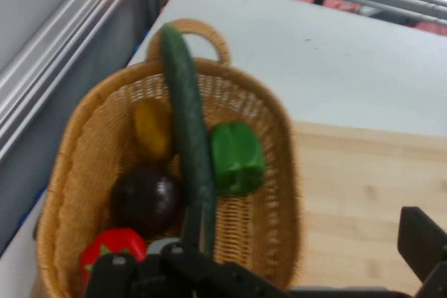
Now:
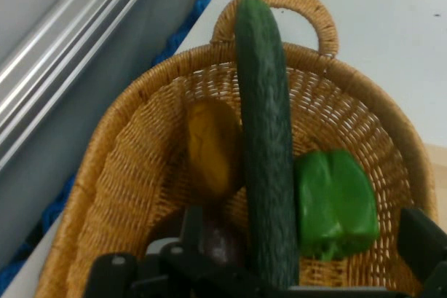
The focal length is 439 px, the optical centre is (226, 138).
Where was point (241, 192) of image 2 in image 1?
[175, 157]
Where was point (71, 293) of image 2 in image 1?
[61, 226]
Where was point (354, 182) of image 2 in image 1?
[247, 138]
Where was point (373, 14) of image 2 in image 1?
[263, 41]
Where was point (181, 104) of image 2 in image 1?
[128, 106]
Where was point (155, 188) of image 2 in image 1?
[114, 164]
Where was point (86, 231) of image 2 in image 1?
[68, 187]
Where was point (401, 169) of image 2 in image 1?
[278, 130]
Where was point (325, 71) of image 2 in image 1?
[225, 74]
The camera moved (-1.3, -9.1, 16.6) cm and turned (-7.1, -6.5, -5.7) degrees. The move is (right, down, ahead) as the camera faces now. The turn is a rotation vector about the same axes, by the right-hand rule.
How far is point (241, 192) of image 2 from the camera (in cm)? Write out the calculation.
In image 1: (175, 157)
Lens distortion: small
With the camera's turn undone = (175, 157) rotated by (7.1, 6.5, 5.7) degrees = (226, 100)
Shift in y = 100 - 192 = -92 px
Pixels from centre = 100 - 138 = -38 px
Depth = (focal length * move down - pixels from centre * move ahead) / shift = (439 * (-9.1) - (-38) * 16.6) / (-92) = (-3994.9 - (-630.8)) / (-92) = -3364.1 / (-92) = 36.6 cm
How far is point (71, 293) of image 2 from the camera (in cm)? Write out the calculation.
In image 1: (61, 226)
Lens distortion: small
With the camera's turn undone = (61, 226) rotated by (7.1, 6.5, 5.7) degrees = (113, 155)
Shift in y = 155 - 293 = -138 px
Pixels from centre = 155 - 138 = 17 px
Depth = (focal length * move down - pixels from centre * move ahead) / shift = (439 * (-9.1) - 17 * 16.6) / (-138) = (-3994.9 - 282.2) / (-138) = -4277.1 / (-138) = 31.0 cm
